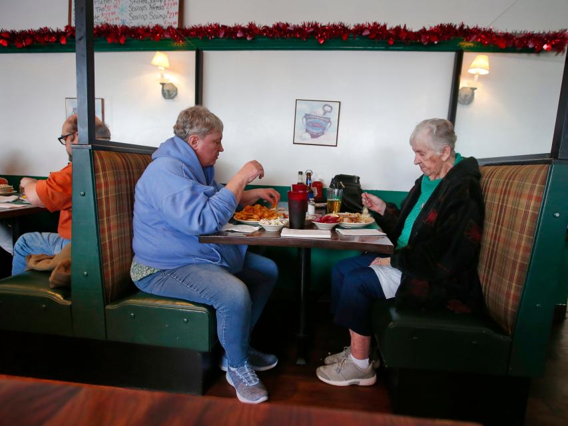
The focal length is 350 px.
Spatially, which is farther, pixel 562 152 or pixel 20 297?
pixel 20 297

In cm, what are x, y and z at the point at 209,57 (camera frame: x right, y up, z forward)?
(-65, 135, 299)

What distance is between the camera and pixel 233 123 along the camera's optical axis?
3048 mm

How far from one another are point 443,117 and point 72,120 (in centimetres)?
276

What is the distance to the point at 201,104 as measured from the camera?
3.05m

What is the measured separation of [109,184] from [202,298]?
69 cm

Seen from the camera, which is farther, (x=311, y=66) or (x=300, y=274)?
(x=311, y=66)

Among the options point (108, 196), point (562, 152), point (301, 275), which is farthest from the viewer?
point (301, 275)

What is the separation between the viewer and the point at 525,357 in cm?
146

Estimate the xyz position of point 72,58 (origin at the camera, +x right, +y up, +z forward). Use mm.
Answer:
(-1974, 1439, 3184)

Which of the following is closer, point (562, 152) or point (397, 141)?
point (562, 152)

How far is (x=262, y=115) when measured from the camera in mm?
3022

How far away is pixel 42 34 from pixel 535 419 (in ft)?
14.7

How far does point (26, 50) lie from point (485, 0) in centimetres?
408

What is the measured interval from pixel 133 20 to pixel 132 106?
765 mm

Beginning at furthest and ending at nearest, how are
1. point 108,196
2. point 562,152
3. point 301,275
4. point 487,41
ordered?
point 487,41 → point 301,275 → point 108,196 → point 562,152

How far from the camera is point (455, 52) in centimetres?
281

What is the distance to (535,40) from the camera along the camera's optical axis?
2680 millimetres

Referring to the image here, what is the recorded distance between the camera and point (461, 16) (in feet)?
9.22

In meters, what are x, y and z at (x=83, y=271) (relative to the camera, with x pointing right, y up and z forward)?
(-0.94, -0.27, 1.60)

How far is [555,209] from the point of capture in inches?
52.7

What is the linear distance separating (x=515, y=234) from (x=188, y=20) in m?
2.95

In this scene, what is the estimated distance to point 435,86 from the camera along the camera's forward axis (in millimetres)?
2863
